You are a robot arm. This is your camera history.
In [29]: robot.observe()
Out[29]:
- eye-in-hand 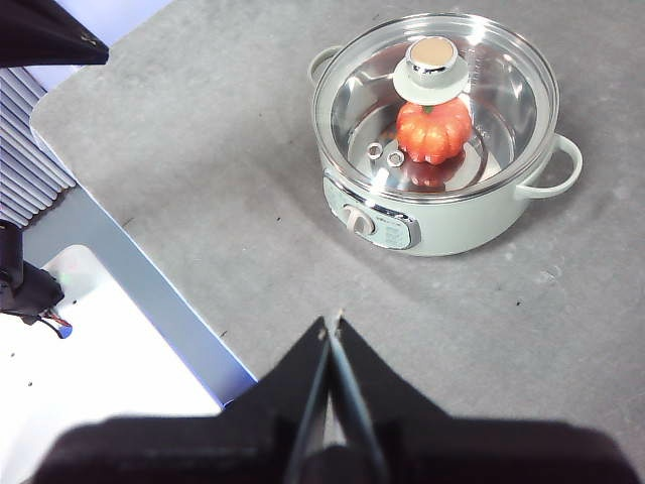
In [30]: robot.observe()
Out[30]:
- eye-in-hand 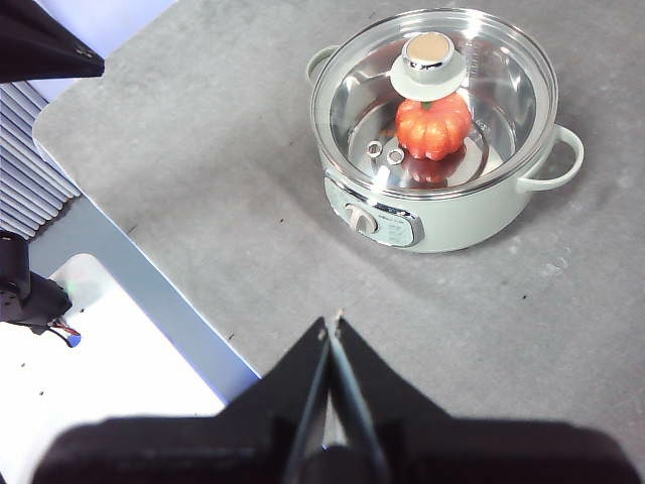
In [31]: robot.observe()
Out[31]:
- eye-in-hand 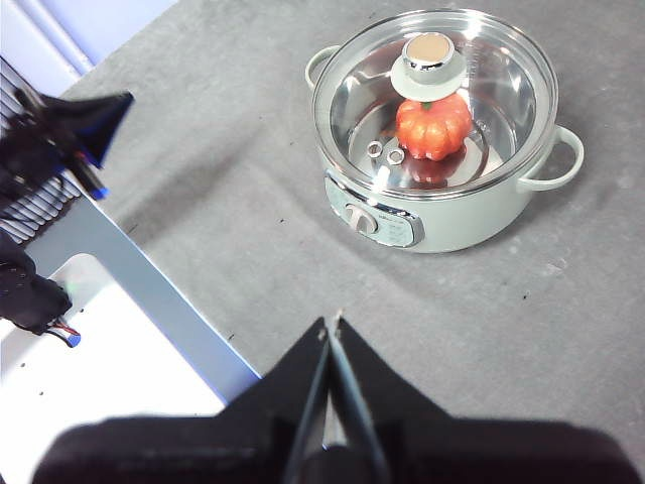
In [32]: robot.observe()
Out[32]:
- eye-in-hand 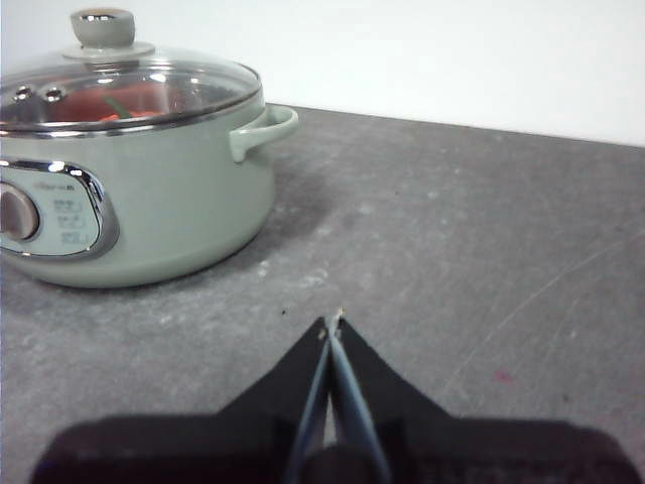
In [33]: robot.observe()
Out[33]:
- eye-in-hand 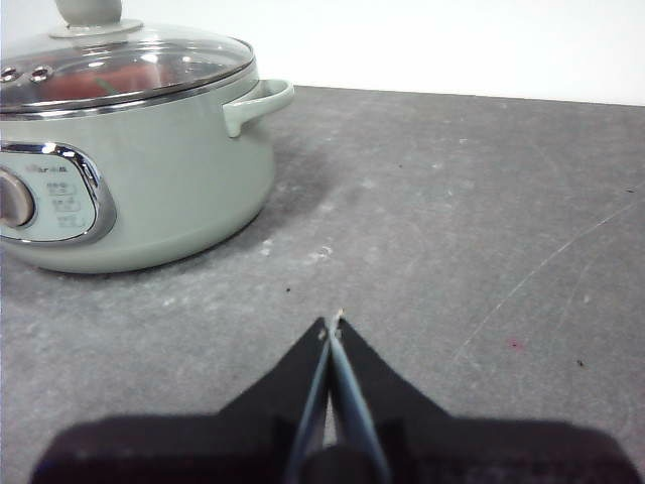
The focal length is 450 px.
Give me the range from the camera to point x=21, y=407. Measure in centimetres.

Close to 26.0 centimeters.

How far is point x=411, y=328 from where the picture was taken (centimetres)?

The depth is 30.0 centimeters.

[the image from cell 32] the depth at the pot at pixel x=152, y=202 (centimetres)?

I'd estimate 31.5 centimeters.

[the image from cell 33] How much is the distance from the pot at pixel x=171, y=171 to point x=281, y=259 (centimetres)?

11.0 centimeters or so.

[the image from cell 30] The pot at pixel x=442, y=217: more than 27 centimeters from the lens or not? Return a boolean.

true

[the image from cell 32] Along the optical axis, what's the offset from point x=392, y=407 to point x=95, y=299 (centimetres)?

It's 27.4 centimeters deeper.

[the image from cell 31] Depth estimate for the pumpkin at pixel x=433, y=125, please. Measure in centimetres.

About 47.3 centimeters.

